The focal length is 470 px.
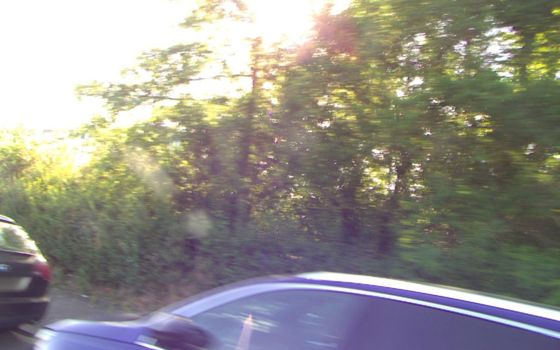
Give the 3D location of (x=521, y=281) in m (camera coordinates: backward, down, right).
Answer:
(-5.07, 1.11, 2.59)

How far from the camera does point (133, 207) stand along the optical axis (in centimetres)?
875

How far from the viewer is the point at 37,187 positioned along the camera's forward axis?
32.1ft

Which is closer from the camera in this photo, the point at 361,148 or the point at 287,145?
the point at 361,148

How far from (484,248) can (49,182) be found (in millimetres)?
9259

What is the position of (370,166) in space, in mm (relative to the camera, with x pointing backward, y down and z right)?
(-6188, -89, 1173)

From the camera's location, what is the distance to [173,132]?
747 centimetres

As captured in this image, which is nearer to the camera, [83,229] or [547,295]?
[547,295]

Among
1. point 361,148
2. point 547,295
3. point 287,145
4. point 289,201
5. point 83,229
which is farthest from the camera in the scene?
point 83,229

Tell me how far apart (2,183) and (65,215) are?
2.79 meters

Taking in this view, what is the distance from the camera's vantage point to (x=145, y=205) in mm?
7863

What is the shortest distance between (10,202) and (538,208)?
9427 mm

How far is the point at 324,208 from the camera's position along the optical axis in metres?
7.51

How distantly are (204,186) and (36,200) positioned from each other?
4241 millimetres

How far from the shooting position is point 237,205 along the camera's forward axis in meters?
7.89

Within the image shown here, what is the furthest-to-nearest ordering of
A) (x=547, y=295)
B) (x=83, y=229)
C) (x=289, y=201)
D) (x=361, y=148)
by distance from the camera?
(x=83, y=229)
(x=289, y=201)
(x=361, y=148)
(x=547, y=295)

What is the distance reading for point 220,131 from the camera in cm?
639

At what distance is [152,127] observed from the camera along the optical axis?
9384 millimetres

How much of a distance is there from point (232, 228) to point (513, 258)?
4390 millimetres

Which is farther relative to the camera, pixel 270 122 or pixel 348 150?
pixel 270 122

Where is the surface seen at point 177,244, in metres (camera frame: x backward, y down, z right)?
(-7.50, 1.10, -1.69)

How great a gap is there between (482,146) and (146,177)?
5.74 meters

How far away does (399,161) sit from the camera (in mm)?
6389
